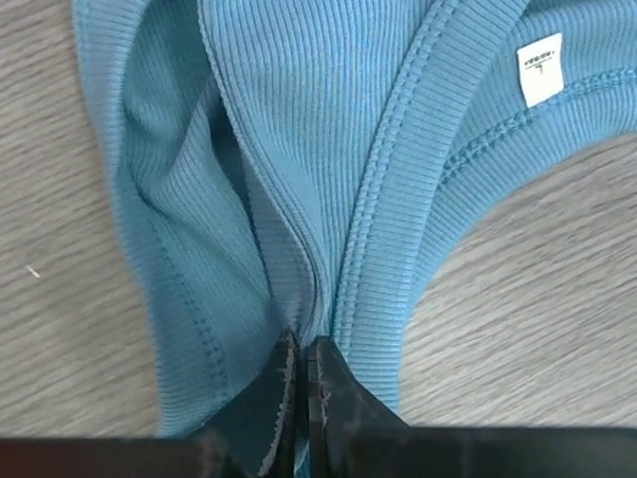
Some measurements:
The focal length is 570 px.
The small white label at 542,71 has a depth from the camera of 15 cm.
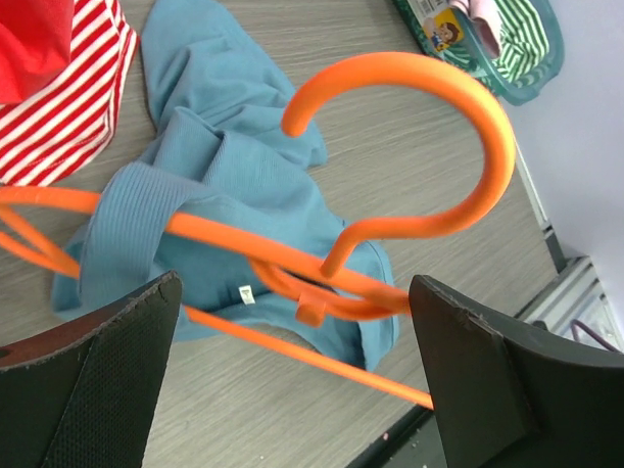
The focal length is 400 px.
The surface at 92,19 has a depth from the camera of 27 cm.
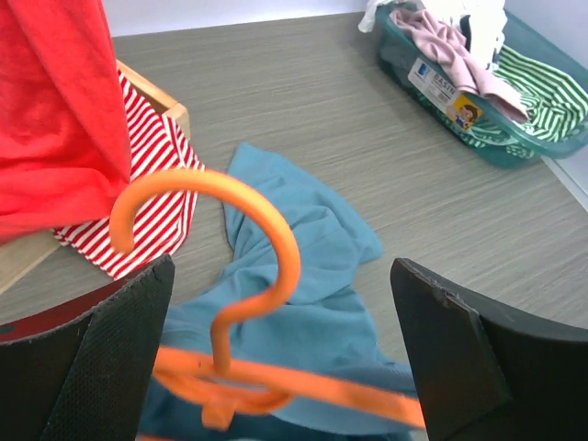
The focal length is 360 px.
The surface at 169,129 has a depth from the camera of 39 cm.
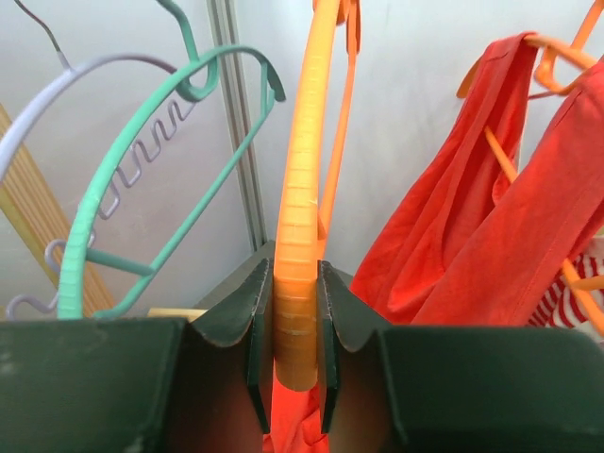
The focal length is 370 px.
The surface at 460,257 has a depth from the camera of 28 cm.
